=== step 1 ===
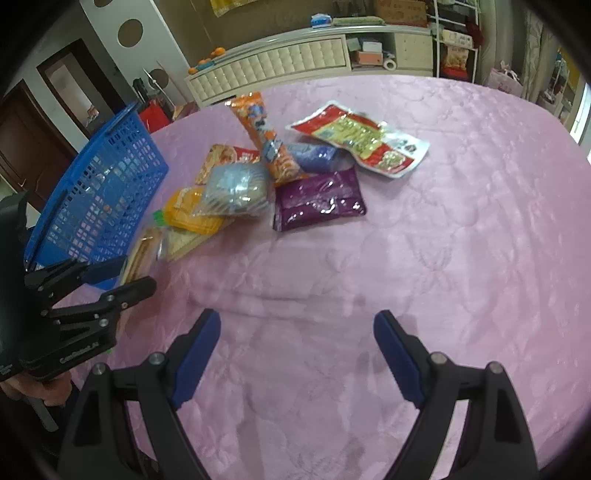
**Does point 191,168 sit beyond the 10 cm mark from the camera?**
yes

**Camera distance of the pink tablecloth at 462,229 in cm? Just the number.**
12.8

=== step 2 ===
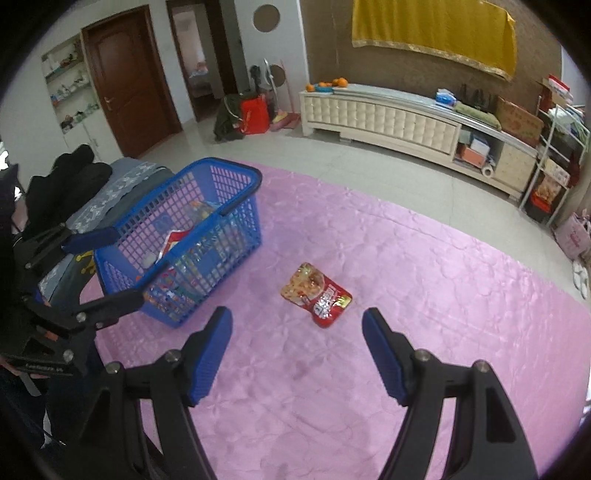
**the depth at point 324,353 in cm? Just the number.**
22.3

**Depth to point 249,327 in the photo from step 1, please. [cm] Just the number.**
13.4

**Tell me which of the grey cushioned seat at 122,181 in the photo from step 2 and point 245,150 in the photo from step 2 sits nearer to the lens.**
grey cushioned seat at 122,181 in the photo from step 2

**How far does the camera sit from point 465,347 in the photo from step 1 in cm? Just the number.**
9.4

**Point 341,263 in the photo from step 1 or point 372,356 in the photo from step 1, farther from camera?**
point 341,263 in the photo from step 1

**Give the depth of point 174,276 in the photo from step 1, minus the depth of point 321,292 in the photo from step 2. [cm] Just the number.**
-10.0

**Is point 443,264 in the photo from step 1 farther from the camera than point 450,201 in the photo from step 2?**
no

